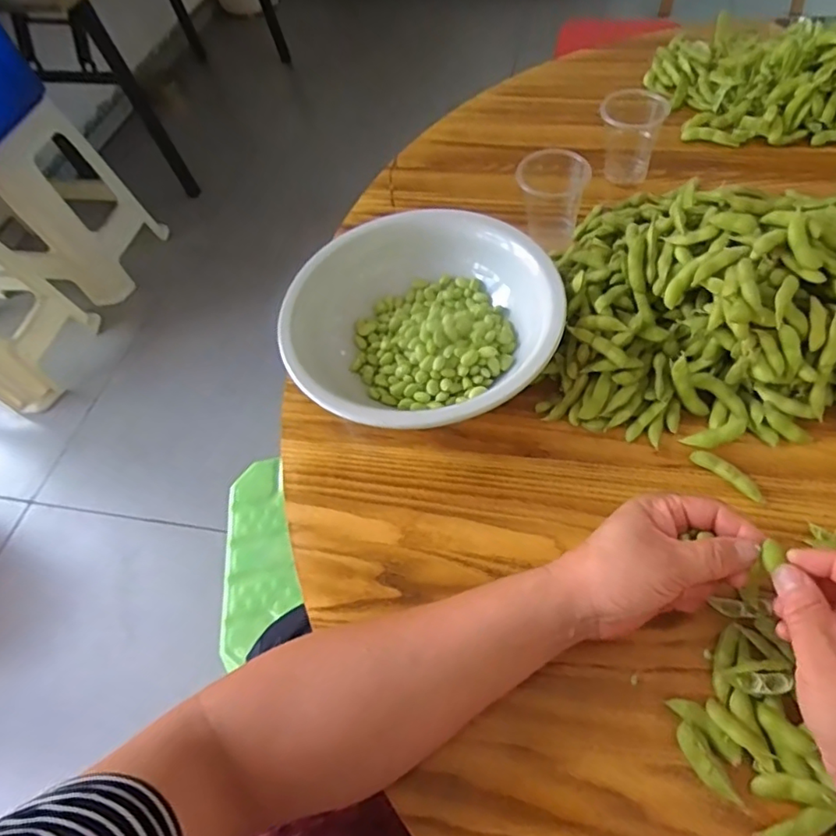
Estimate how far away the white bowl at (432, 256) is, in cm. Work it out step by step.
Opposite edges: (279, 315), (566, 315)
Real size ~ 23.4 cm
Size in the image = 566 - 279 = 287 px
Focal length ~ 570 px
Depth = focal length * real size / size in the image = 570 * 23.4 / 287 = 46.5 cm
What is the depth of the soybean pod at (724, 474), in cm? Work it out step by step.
Opposite edges: (692, 452), (764, 497)
Real size ~ 6.3 cm
Size in the image = sqrt((764 - 692)**2 + (497 - 452)**2) = 85 px
Depth = focal length * real size / size in the image = 570 * 6.3 / 85 = 42.2 cm
